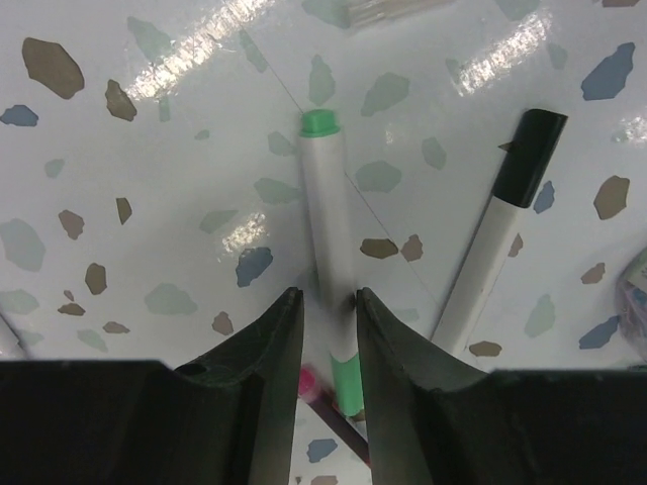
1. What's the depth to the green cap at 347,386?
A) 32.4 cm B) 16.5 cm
B
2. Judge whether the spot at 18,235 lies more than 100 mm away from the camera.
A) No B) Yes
B
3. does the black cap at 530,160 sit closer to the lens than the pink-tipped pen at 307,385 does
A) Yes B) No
A
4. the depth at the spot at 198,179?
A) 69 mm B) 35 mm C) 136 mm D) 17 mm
C
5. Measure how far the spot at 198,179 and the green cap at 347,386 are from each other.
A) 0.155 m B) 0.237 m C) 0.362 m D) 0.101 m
D
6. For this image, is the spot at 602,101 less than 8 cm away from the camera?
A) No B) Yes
A
